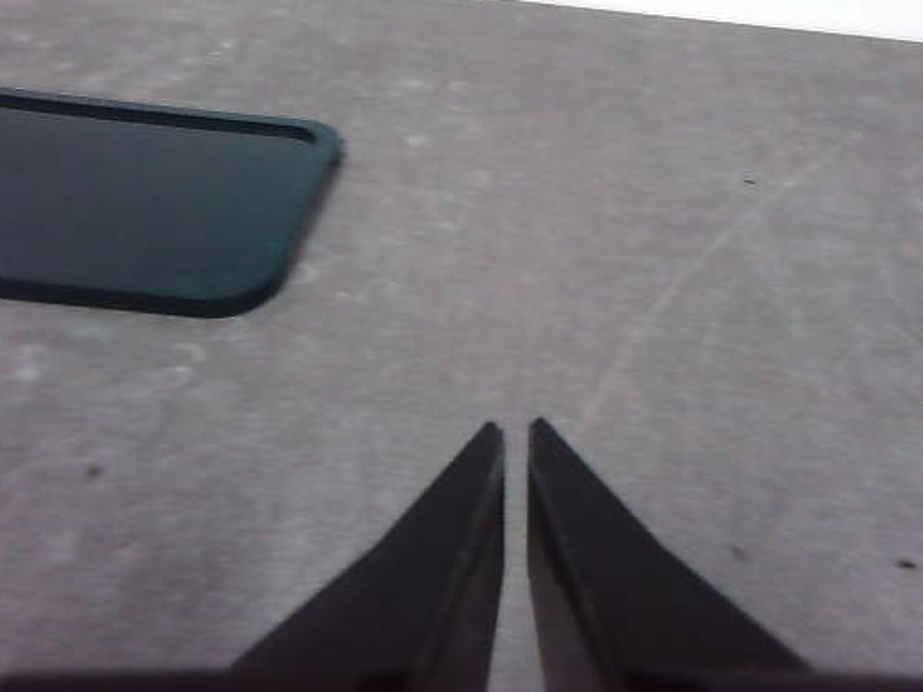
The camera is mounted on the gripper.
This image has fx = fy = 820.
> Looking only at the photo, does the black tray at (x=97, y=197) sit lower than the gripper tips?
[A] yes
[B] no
B
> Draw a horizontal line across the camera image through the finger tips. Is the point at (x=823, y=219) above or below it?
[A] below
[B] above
B
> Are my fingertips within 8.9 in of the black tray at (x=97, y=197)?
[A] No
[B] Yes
A
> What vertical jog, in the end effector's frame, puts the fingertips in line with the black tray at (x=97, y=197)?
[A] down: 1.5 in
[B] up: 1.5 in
A
